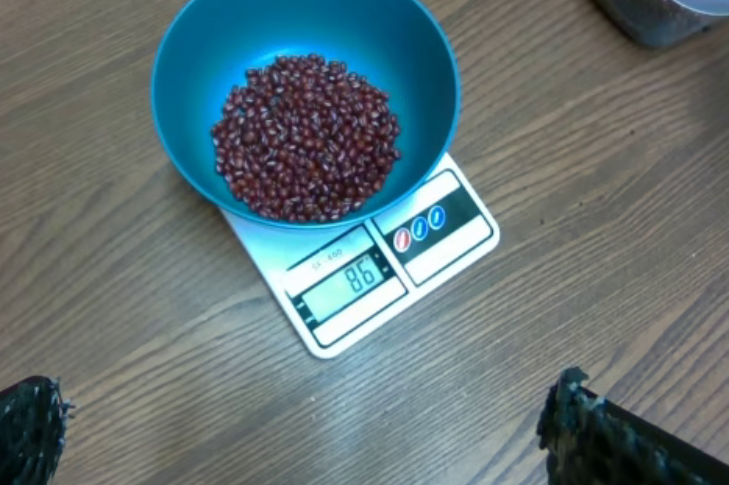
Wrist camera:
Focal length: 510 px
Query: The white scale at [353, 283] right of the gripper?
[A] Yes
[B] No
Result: [A]
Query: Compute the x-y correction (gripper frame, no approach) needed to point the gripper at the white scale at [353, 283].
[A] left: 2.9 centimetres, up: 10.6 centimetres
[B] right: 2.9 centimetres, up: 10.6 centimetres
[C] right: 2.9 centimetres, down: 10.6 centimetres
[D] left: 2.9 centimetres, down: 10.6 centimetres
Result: [C]
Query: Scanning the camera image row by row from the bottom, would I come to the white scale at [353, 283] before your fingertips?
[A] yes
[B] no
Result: [B]
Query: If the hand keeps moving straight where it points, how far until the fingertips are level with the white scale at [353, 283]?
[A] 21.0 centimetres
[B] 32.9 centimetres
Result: [A]
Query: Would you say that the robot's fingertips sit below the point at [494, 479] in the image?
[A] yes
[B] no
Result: [B]
